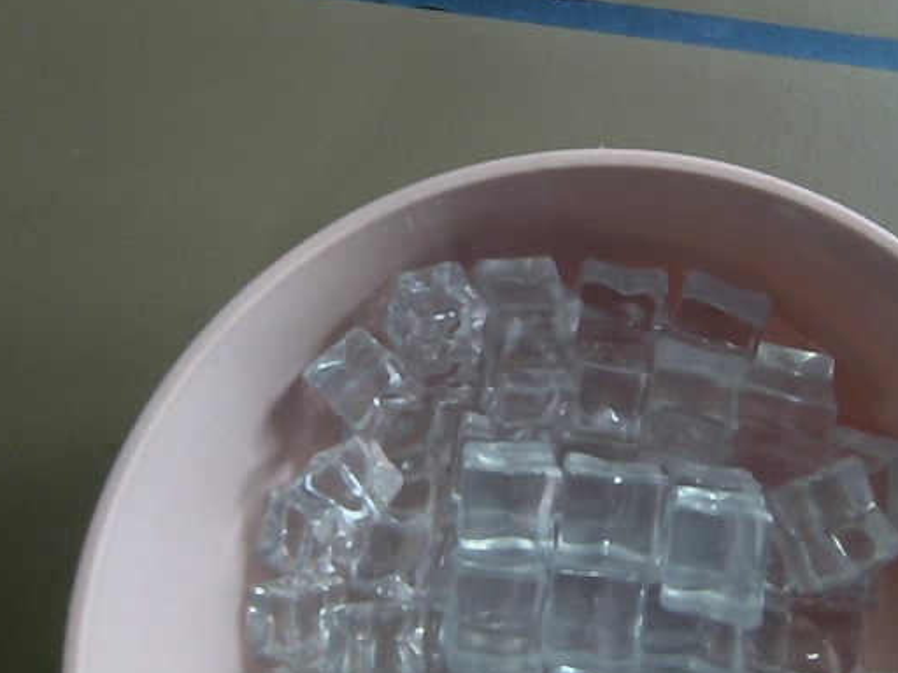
Q1. Pushing the ice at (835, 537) rightward: does that bring it nearer the image centre?
1) yes 2) no
A1. 2

Q2. Mirror this picture across its horizontal midline: is the ice now left or right of centre?
1) right 2) left
A2. 1

